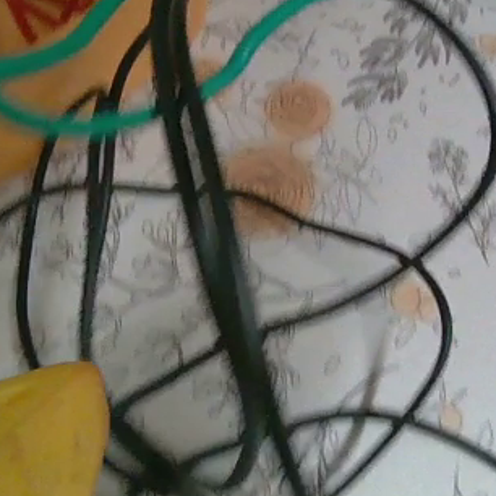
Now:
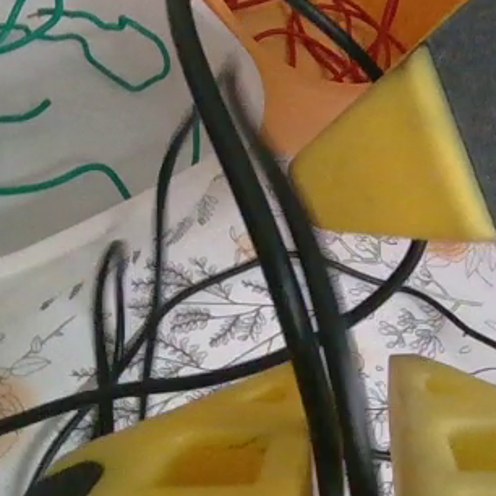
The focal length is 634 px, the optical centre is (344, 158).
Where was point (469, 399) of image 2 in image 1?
on the gripper
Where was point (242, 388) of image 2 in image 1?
on the gripper
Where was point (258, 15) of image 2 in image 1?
out of view
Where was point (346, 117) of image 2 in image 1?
moved
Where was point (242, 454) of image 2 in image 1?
on the gripper
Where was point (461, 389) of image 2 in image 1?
on the gripper
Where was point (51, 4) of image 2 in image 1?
out of view
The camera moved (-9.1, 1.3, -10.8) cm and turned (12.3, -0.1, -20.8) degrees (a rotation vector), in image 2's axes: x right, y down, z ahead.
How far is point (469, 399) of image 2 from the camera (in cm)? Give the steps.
Match in image 1: it moves with the camera, so can't triangulate
Depth by eye ~ 7.5 cm
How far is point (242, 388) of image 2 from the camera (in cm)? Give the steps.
Match in image 1: it moves with the camera, so can't triangulate
Depth by eye ~ 8.1 cm
